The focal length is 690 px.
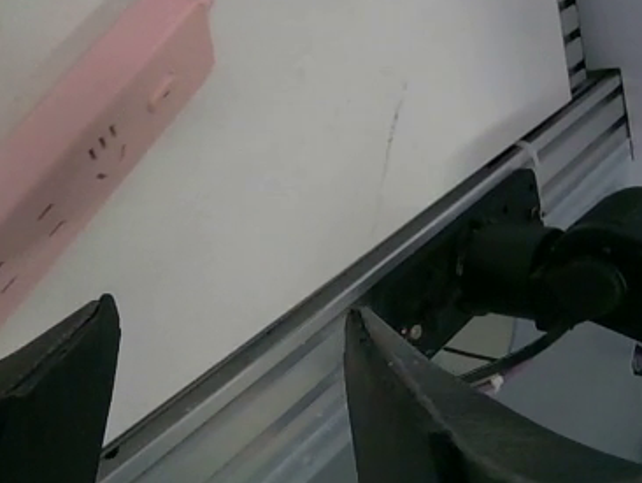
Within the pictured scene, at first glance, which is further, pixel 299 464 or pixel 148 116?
pixel 299 464

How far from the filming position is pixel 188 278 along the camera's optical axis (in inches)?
13.28

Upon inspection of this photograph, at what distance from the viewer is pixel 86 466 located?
0.12m

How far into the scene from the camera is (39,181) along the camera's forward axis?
0.798ft

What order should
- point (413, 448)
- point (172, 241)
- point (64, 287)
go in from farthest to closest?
point (172, 241), point (64, 287), point (413, 448)

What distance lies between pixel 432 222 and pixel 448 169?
0.136 ft

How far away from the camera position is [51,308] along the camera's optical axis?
287 millimetres

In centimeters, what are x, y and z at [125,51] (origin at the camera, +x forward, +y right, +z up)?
(26.9, -7.9, 7.6)

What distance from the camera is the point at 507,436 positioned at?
8.3 cm

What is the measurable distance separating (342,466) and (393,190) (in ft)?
0.58

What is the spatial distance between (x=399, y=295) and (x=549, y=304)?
90 mm

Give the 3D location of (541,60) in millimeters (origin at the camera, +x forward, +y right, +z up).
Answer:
(568, 176, 145)

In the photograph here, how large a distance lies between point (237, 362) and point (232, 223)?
7.5cm

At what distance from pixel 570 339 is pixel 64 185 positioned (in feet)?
1.71

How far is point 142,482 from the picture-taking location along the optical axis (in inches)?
12.88

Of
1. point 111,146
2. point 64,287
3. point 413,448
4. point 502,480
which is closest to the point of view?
point 502,480

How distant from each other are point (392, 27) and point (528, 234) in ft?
0.52

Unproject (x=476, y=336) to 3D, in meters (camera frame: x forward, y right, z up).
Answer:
(0.517, 0.113, -0.070)

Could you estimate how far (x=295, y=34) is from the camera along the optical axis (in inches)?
14.72

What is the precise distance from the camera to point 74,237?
0.27 metres

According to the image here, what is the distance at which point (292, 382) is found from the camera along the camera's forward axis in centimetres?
39.6

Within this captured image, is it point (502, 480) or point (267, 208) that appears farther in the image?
point (267, 208)
